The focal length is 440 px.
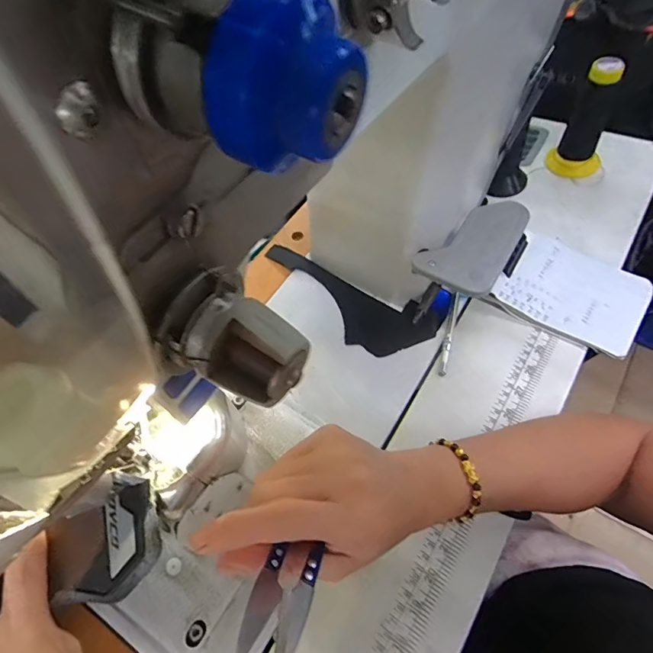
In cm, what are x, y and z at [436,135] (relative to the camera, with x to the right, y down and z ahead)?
(7.2, -12.5, 28.7)

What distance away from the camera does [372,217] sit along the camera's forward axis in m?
0.380

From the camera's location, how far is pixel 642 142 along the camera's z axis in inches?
25.67

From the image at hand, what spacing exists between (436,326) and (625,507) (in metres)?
0.221

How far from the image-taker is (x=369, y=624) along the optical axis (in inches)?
13.09

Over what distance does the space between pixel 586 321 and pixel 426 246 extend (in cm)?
19.3

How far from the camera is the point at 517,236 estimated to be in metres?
0.400

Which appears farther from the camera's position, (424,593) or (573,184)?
(573,184)

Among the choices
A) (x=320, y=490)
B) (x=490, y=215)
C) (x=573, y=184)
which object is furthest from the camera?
(x=573, y=184)

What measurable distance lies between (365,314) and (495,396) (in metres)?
0.153

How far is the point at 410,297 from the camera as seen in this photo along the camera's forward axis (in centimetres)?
48.3

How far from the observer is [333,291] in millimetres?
486

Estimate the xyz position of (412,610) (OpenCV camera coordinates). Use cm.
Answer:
(6.5, 21.5, 33.4)

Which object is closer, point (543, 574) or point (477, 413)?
point (477, 413)

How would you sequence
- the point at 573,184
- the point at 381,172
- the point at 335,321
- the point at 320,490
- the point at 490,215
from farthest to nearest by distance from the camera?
1. the point at 573,184
2. the point at 335,321
3. the point at 490,215
4. the point at 381,172
5. the point at 320,490

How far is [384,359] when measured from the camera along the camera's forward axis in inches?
17.55

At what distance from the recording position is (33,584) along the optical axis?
20.6 centimetres

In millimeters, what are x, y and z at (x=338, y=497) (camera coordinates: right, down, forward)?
(6, 80, 205)

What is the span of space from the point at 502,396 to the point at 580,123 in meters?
0.471

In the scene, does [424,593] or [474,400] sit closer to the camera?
[424,593]

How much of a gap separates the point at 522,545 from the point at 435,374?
0.815 feet

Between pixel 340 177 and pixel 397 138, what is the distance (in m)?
0.064

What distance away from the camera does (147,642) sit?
13.12 inches
